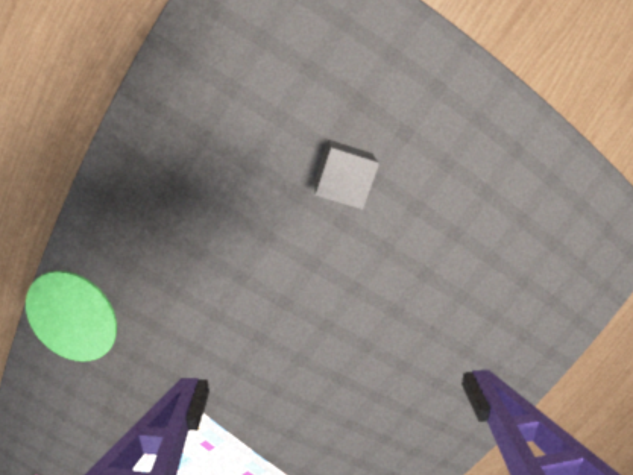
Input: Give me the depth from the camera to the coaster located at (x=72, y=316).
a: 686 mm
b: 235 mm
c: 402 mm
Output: c: 402 mm
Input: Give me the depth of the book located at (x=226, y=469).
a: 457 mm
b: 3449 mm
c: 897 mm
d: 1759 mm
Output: a: 457 mm
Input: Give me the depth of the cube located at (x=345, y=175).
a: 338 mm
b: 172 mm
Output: a: 338 mm
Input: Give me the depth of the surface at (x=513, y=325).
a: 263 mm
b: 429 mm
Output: b: 429 mm
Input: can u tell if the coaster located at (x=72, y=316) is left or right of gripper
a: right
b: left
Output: b: left
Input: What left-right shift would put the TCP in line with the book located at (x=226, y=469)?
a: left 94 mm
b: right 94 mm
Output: a: left 94 mm
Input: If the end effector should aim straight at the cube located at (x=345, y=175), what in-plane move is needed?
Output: Right 19 mm; up 3 mm.
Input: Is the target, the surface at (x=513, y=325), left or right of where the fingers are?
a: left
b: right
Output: b: right
